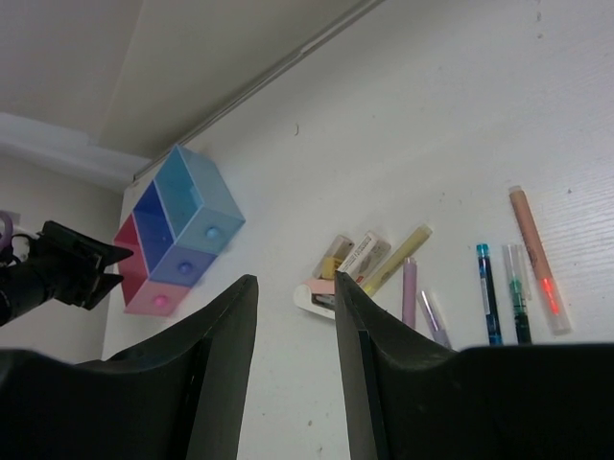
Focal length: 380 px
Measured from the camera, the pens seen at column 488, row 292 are 0.306m away.
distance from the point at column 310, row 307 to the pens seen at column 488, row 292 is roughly 0.174m
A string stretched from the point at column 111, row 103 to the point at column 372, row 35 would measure 0.511m.
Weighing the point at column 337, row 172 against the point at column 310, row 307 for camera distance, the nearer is the point at column 310, row 307.
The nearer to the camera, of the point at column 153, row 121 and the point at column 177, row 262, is the point at column 177, row 262.
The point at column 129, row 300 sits 0.587m from the camera.
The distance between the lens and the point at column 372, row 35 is 0.482m.
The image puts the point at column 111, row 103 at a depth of 0.713m.
